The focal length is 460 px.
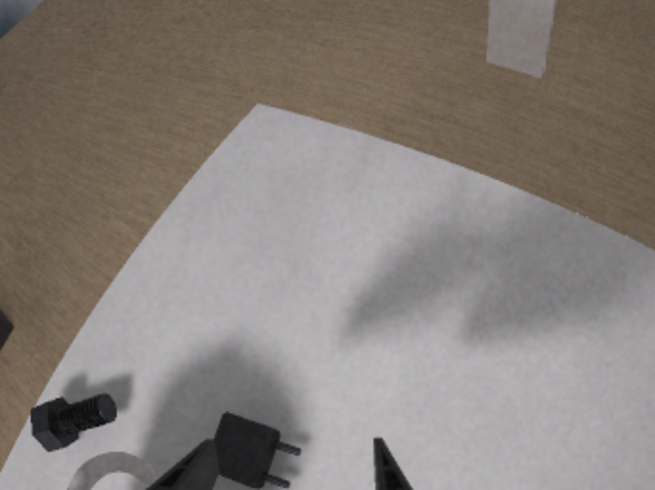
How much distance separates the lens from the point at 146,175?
157.0 cm

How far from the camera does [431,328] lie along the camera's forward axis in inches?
10.03

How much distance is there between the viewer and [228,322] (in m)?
0.28

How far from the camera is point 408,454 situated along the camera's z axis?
22.0cm

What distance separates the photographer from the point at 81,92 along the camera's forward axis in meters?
2.06

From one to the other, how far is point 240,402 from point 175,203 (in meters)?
0.17

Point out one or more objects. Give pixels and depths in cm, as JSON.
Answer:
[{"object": "charger", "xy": [249, 450], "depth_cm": 22.2}, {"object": "bolt", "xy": [67, 420], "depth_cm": 24.6}]

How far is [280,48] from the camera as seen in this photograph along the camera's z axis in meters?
1.81

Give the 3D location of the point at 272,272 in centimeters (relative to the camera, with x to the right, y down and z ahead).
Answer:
(-3.6, 1.8, 29.6)

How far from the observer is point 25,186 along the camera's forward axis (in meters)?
1.77

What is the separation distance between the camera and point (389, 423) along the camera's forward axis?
0.23 meters

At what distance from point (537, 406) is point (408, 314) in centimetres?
9.1

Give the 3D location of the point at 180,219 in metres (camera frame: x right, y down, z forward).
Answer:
(-0.112, -0.021, 0.340)

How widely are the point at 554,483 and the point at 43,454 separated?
335mm
